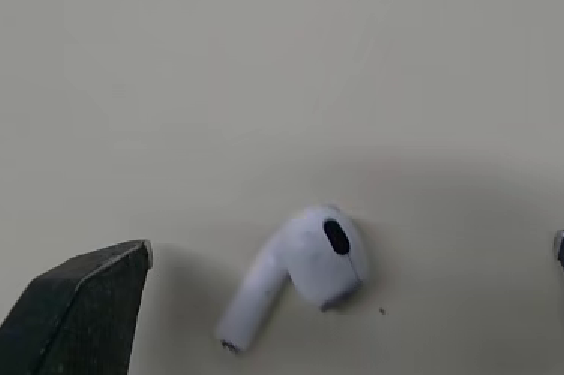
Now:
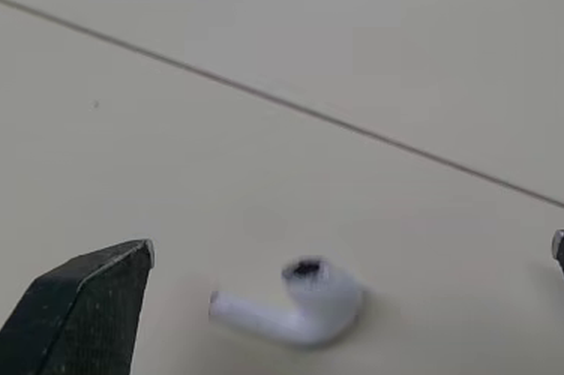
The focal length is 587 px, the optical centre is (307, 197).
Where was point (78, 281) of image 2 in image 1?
on the gripper
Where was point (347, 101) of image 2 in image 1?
out of view
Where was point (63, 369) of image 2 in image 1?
on the gripper
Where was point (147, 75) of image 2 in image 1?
out of view
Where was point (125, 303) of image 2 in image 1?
on the gripper
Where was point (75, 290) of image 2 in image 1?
on the gripper
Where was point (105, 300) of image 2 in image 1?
on the gripper
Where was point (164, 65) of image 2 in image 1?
out of view
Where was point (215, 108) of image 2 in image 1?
out of view
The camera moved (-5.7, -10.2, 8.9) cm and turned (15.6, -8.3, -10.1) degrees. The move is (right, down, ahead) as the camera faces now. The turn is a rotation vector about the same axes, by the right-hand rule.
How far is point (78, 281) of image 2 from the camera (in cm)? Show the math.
Match in image 1: it moves with the camera, so can't triangulate
Depth ≈ 7.4 cm
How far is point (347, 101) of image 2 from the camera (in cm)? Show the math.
Match in image 1: out of view, so can't triangulate
Depth ≈ 15.7 cm
